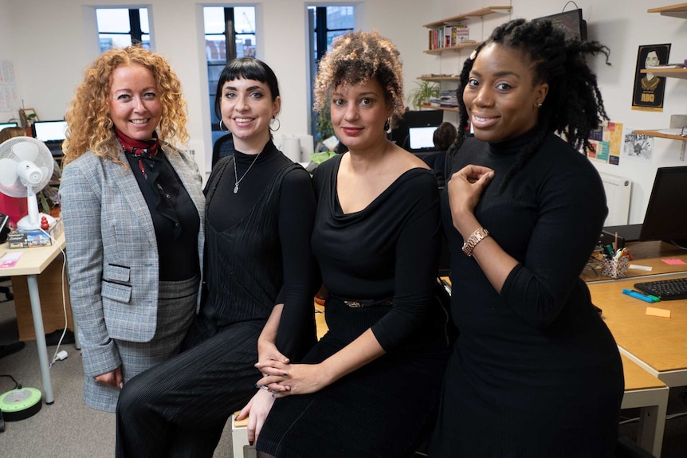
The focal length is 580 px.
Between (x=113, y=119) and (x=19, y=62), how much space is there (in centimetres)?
593

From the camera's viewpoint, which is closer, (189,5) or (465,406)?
(465,406)

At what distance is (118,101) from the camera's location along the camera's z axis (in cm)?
176

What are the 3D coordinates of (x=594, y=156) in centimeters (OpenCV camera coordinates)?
(193, -56, 447)

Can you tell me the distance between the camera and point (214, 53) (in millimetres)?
7492

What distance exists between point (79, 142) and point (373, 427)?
121 cm

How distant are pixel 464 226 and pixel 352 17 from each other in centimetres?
698

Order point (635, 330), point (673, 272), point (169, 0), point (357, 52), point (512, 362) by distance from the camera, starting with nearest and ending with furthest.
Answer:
point (512, 362) < point (357, 52) < point (635, 330) < point (673, 272) < point (169, 0)

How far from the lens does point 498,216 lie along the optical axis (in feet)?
4.12

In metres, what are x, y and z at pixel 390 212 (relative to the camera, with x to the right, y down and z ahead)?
(0.12, -0.04, 1.46)

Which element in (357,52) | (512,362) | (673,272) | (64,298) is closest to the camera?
(512,362)

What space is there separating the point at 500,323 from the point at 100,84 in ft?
4.44

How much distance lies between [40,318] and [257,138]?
189 cm

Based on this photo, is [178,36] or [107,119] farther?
[178,36]

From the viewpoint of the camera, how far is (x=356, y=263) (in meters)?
1.49

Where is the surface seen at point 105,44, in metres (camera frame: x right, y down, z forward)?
(-3.02, -2.35, 7.38)

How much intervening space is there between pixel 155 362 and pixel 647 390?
1503 millimetres

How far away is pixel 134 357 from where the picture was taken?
1.77 metres

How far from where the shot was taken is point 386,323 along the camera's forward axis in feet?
4.80

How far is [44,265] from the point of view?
112 inches

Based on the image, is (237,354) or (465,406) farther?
(237,354)

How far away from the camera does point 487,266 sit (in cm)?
123

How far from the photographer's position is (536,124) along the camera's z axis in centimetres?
129
